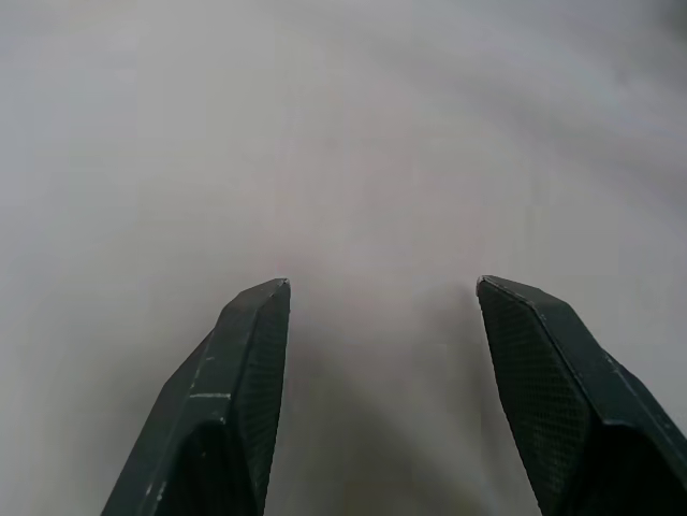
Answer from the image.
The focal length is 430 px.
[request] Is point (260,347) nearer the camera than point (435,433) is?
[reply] Yep
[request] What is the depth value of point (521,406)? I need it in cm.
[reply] 8 centimeters
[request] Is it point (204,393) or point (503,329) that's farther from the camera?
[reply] Point (503,329)
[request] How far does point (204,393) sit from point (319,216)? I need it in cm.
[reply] 7 centimeters
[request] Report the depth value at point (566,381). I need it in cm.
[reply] 6 centimeters
